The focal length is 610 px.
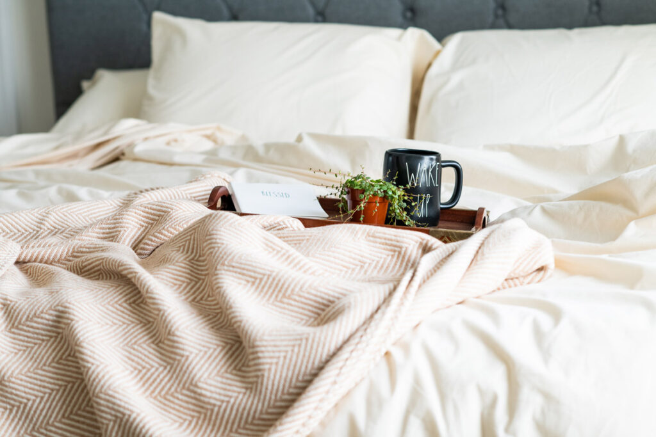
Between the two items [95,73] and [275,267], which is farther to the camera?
[95,73]

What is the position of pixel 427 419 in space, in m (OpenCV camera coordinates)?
(0.09, 0.18, 0.54)

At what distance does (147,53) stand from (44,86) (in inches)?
24.6

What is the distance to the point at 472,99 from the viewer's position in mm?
1679

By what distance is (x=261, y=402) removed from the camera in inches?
21.5

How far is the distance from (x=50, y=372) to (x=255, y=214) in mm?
444

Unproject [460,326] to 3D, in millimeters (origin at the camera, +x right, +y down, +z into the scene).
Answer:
(131, 107, 604)

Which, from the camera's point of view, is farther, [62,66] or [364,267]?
[62,66]

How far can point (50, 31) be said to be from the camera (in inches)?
95.3

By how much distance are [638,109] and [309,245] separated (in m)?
1.17

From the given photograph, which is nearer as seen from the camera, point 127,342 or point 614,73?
point 127,342

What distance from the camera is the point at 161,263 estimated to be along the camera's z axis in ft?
2.44

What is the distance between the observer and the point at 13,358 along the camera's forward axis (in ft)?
2.06

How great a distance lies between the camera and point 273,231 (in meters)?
0.79

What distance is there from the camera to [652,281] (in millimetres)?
707

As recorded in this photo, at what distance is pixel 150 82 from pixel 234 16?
494mm

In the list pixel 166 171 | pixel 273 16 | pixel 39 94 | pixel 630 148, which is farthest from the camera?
pixel 39 94

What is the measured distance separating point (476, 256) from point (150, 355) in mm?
358

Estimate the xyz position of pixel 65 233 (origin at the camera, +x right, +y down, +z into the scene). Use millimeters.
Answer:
(-385, 22, 895)

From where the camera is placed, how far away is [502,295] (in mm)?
678

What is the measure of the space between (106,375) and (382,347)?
0.26m

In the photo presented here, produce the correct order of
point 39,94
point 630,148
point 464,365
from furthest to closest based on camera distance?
point 39,94, point 630,148, point 464,365

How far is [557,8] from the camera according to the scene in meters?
1.99
